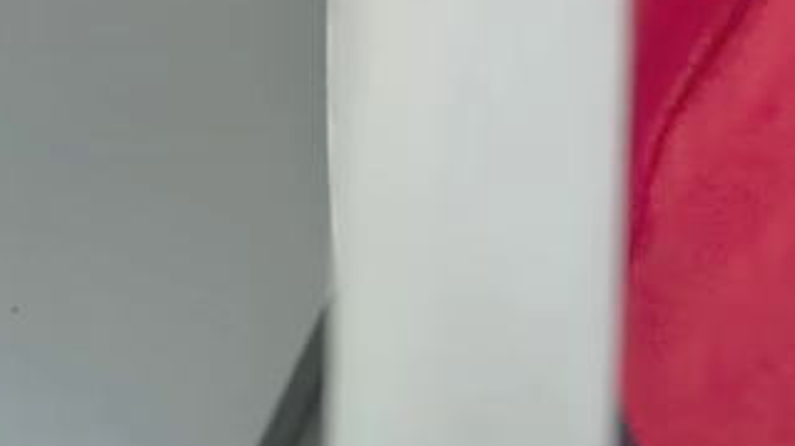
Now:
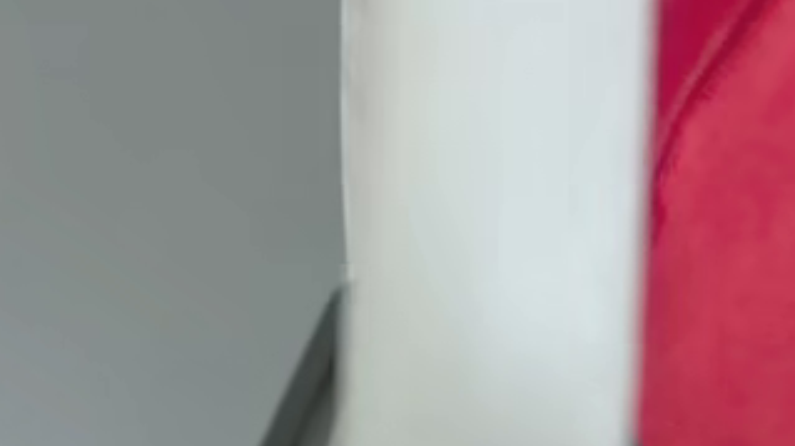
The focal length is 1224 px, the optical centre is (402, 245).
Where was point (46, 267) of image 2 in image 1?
[132, 386]
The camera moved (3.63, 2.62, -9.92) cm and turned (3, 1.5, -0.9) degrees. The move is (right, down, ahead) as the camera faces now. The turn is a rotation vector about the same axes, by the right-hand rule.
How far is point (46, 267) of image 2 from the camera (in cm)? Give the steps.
Match in image 1: (132, 386)
Lens distortion: small
Without the rotation = (132, 386) rotated by (-3, -1.5, 0.9) degrees = (93, 448)
Parallax in y = 448 − 267 = 181 px
Pixels from centre = 448 − 245 = 203 px
Depth = (focal length × move down − pixels from centre × move ahead) ÷ parallax = (1224 × 2.62 − 203 × (-9.92)) ÷ 181 = (3206.88 − (-2013.76)) ÷ 181 = 5220.64 ÷ 181 = 28.8 cm
